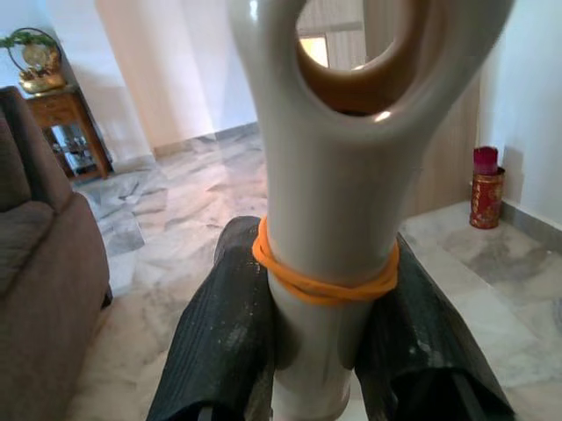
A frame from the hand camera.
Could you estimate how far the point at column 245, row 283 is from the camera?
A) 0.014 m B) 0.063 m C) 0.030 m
B
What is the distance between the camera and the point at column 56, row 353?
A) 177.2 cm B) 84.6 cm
B
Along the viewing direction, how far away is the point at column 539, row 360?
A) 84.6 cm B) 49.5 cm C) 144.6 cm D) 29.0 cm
A
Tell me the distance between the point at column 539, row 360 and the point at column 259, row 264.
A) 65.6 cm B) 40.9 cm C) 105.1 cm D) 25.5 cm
C
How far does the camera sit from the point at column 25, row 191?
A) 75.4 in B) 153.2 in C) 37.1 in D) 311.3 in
C
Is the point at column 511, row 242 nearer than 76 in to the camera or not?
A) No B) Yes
B
